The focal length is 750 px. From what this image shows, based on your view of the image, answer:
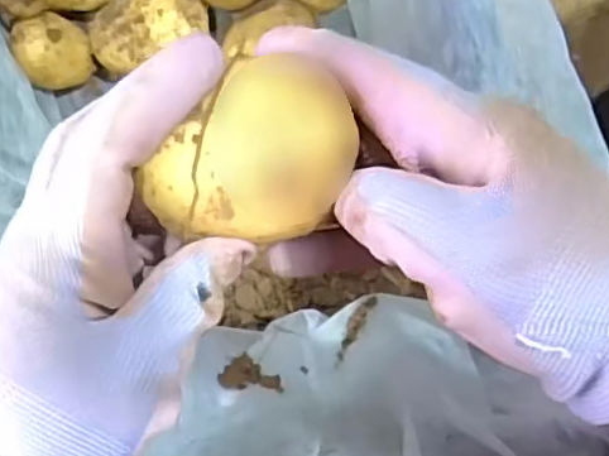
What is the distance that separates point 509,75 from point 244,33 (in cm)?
28.8

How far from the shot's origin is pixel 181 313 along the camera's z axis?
230 mm

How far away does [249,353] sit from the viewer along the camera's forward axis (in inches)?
21.82

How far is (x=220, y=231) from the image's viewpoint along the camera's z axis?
0.783 ft

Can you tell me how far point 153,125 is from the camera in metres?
0.22

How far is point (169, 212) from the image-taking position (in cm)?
23.8

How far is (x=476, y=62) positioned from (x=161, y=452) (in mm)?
306

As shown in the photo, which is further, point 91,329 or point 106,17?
point 106,17

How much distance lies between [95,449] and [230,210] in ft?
0.28

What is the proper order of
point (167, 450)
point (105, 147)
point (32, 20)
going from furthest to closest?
point (32, 20) > point (167, 450) > point (105, 147)

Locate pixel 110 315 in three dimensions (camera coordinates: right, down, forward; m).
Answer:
(-0.060, 0.027, 0.226)

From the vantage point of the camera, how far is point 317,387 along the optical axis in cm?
50.5

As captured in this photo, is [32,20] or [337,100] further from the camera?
[32,20]

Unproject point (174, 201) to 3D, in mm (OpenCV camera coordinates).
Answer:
(-41, -8, 235)

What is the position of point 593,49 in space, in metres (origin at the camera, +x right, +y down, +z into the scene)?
(0.250, -0.154, 0.681)

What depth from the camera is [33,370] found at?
0.695 feet

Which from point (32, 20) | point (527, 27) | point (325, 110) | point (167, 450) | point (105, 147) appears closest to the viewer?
point (105, 147)

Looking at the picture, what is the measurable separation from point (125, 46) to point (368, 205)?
1.476ft

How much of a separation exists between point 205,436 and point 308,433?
0.09 metres

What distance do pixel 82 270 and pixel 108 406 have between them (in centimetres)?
4.1

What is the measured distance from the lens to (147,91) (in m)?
0.22

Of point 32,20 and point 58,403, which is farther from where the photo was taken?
point 32,20

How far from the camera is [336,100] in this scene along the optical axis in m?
0.24
